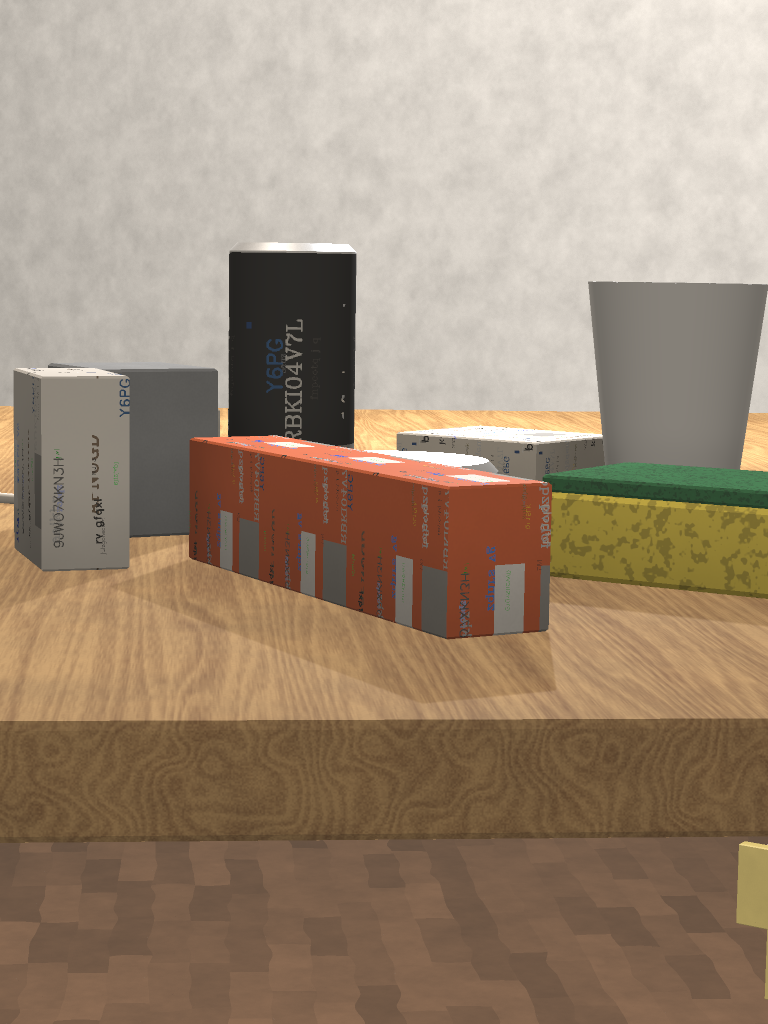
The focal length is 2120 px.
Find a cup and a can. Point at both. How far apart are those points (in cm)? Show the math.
Cup: at (676, 369), depth ≈ 95.1 cm
Can: at (292, 341), depth ≈ 107.3 cm
Difference in the image plane ≈ 17.9 cm
Depth difference = 107.3 - 95.1 = 12.2 cm
Total distance = √(difference in the image plane² + depth difference²) = √(17.9² + 12.2²) = 21.7 cm
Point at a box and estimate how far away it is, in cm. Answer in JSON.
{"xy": [376, 532], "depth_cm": 66.5}
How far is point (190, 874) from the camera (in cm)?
305.0
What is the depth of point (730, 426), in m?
0.965
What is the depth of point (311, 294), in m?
1.072
